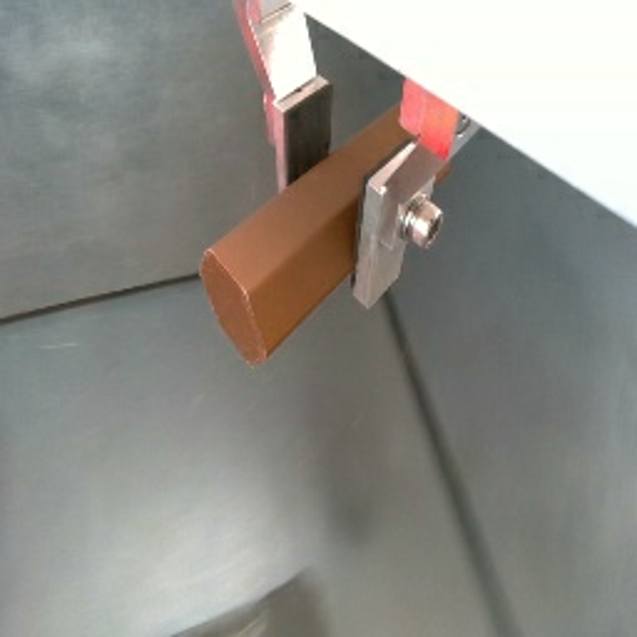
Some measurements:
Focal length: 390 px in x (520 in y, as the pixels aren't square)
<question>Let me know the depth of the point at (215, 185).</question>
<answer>Around 334 mm.</answer>
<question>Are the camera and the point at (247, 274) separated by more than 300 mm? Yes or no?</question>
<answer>No.</answer>
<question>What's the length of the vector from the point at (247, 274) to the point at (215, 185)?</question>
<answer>Around 244 mm.</answer>
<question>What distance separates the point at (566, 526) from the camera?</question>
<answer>Around 233 mm.</answer>
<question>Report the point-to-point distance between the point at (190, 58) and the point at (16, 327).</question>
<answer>Around 222 mm.</answer>
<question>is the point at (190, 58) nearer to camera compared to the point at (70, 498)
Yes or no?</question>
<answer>No.</answer>
